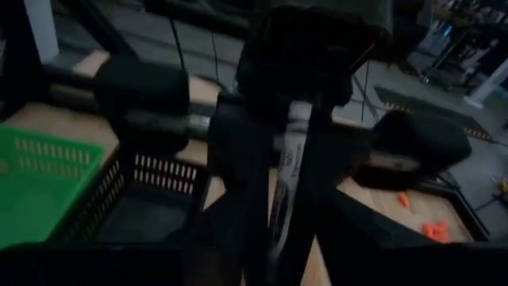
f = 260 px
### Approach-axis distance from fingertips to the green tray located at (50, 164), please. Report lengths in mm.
165 millimetres

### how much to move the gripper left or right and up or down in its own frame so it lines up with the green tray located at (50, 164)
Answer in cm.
left: 24.4 centimetres, then down: 6.6 centimetres

